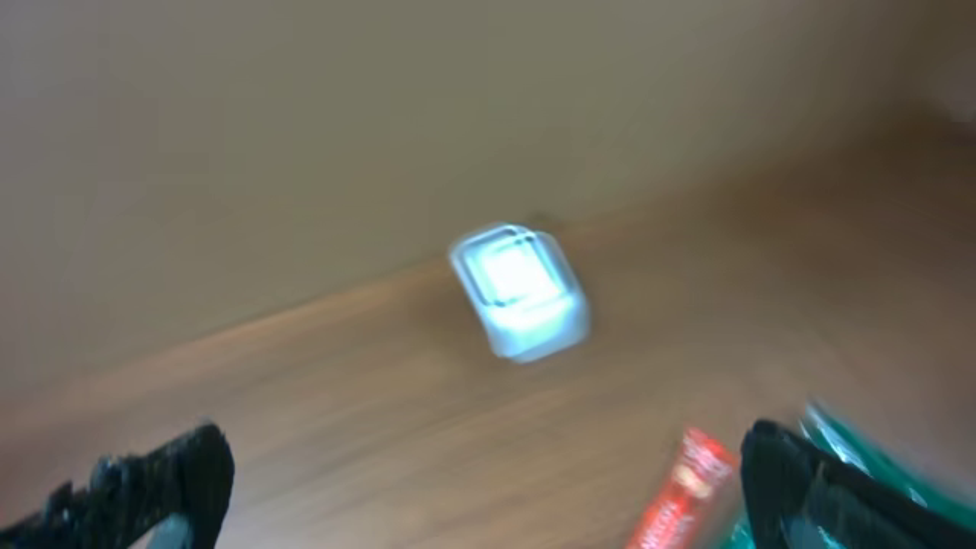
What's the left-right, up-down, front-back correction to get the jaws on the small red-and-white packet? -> 199 millimetres to the right, 288 millimetres down and 261 millimetres forward to get there.
